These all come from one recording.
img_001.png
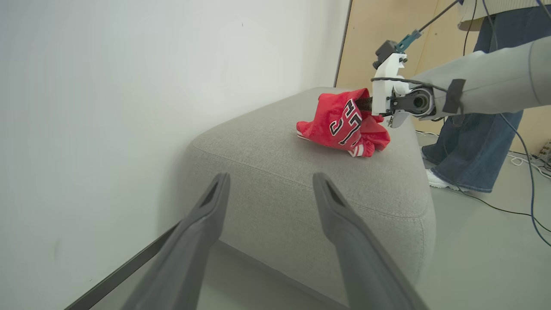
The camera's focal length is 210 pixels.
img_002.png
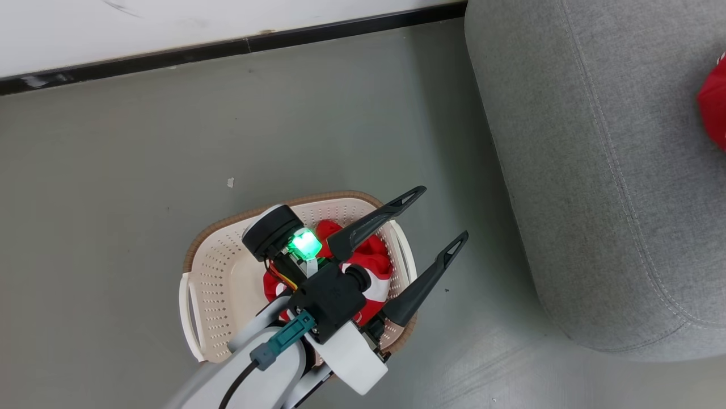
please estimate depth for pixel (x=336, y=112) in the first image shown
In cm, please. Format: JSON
{"answer_cm": 35.9}
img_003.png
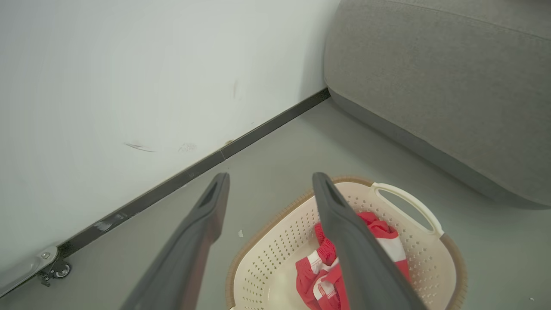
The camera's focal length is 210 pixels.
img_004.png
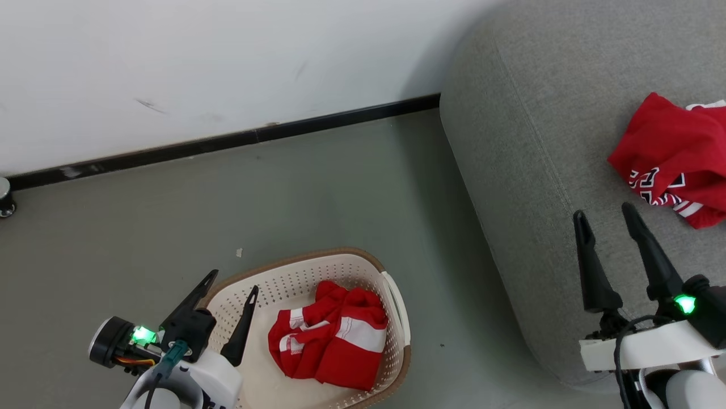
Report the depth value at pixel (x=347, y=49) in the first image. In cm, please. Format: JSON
{"answer_cm": 155.8}
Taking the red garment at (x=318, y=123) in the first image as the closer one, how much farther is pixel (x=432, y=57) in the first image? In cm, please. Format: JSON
{"answer_cm": 104.6}
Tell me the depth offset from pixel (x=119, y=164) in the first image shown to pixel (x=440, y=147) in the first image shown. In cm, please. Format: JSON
{"answer_cm": 65.6}
